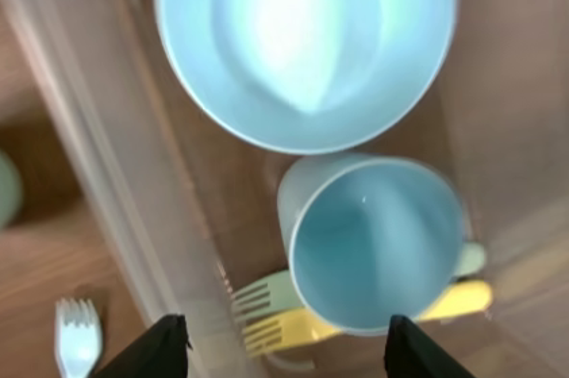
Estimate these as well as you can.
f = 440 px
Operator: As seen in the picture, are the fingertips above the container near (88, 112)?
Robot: No.
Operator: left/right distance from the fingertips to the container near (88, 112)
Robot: Roughly 11.0 cm to the left.
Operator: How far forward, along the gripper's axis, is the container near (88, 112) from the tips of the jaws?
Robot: Approx. 16.0 cm.
